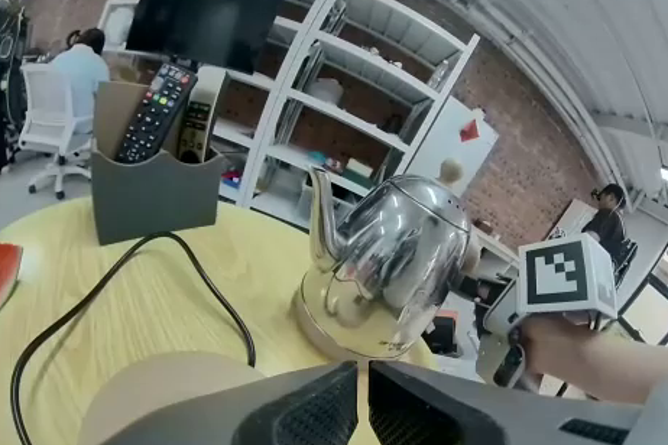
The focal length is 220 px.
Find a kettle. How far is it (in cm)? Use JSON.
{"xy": [383, 269], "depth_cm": 18.1}
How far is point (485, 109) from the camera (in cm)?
184.1
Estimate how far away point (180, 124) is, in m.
0.202
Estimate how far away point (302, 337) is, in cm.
22.2
